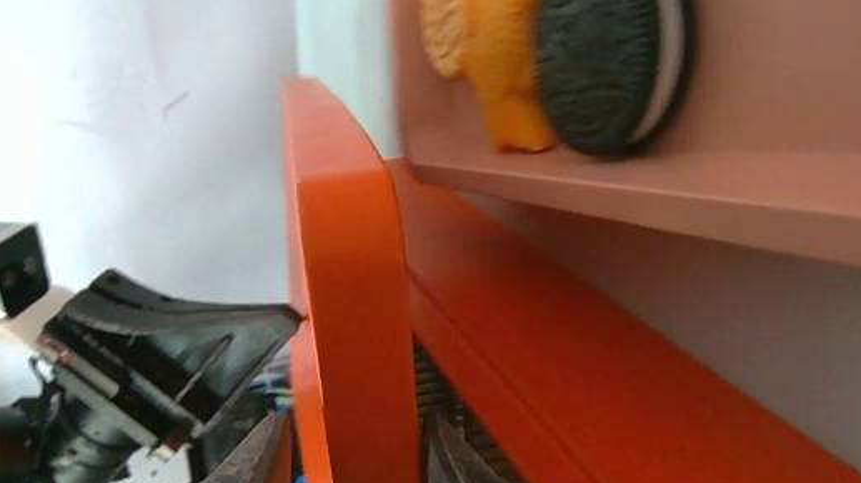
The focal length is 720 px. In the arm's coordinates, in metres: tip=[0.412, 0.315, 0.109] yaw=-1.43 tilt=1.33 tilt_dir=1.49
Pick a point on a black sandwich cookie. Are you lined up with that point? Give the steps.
Black sandwich cookie: pixel (613, 44)
Where the gripper would land if lowered vertically: (728, 357)
Gap right in the image ≈ -0.028 m
Gap up in the image ≈ 0.065 m
Image right, in the arm's axes = (cos(yaw), sin(yaw)) = (cos(-1.43), sin(-1.43)) = (0.140, -0.990)
Image up, in the arm's axes = (-sin(yaw), cos(yaw)) = (0.990, 0.140)
Move = gap right · image right + gap up · image up = -0.028 · (0.140, -0.990) + 0.065 · (0.990, 0.140) = (0.060, 0.037) m
Target = tip + move = (0.412, 0.315) + (0.060, 0.037) = (0.472, 0.352) m
Distance to move = √(0.060² + 0.037²) = 0.070 m
Lined up (within 0.02 m)? 0.070 ≥ 0.02, so no
